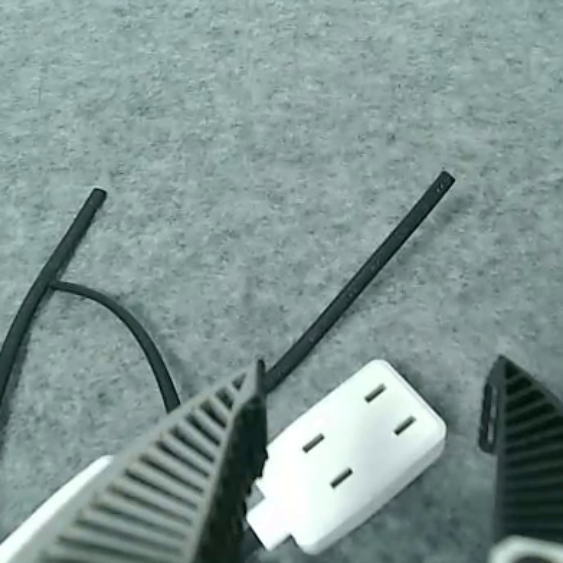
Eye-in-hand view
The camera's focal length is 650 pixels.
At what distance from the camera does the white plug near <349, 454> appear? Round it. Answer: 0.17 m.
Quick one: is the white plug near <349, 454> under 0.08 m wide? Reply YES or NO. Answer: YES.
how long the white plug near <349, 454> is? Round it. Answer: 0.06 m.
